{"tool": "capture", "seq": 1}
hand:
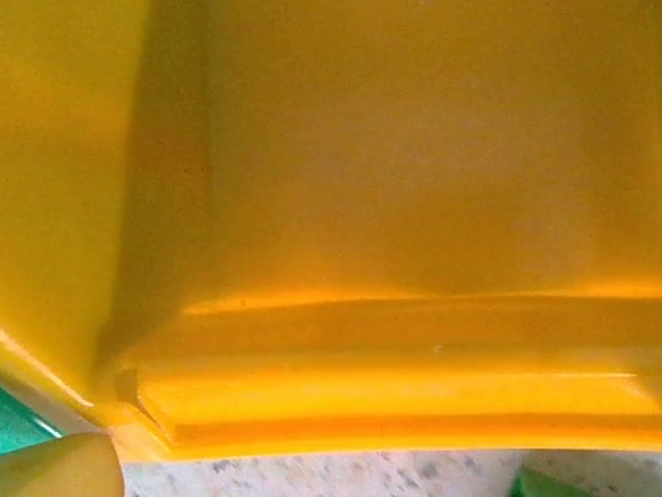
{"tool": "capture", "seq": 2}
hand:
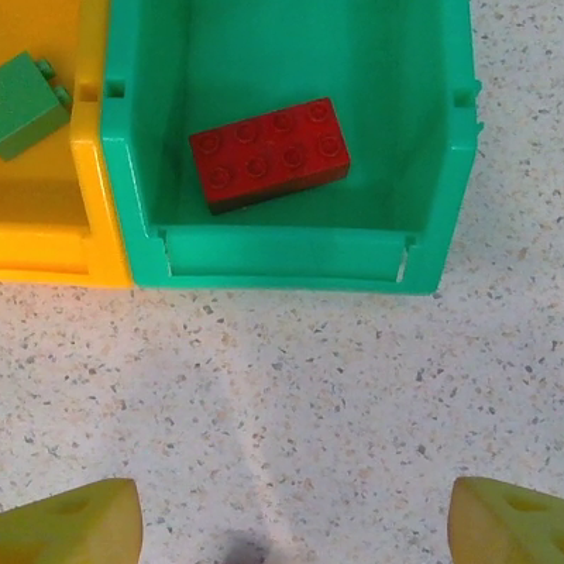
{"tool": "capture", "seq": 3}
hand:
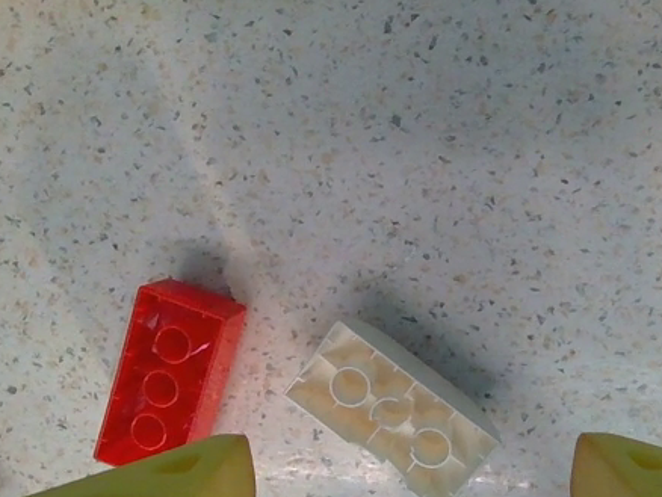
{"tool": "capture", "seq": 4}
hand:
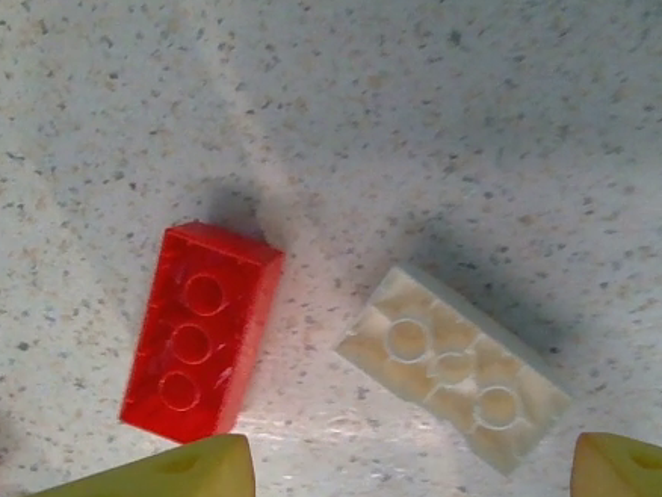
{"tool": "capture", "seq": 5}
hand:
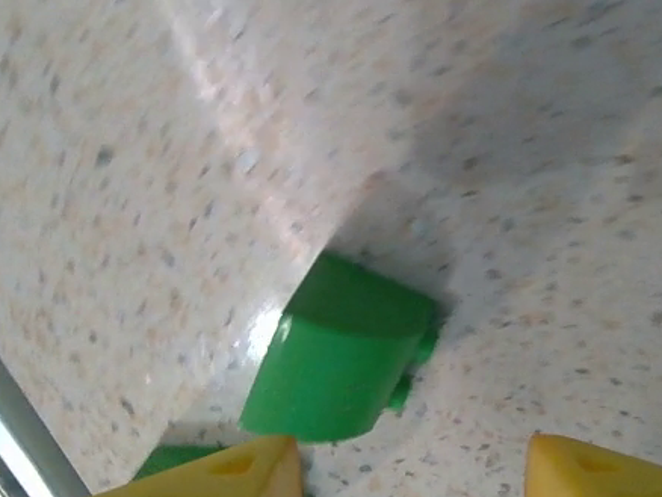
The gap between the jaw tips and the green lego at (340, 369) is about 1.3 inches.
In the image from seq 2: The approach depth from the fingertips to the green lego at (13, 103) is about 7.5 inches.
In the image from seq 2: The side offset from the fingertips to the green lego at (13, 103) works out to 4.9 inches left.
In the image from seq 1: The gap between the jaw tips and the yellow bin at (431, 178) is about 2.5 inches.
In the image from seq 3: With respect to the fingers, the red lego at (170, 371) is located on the left.
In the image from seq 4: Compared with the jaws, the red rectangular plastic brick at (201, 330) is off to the left.
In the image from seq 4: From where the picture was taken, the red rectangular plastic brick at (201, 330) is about 6.9 inches away.
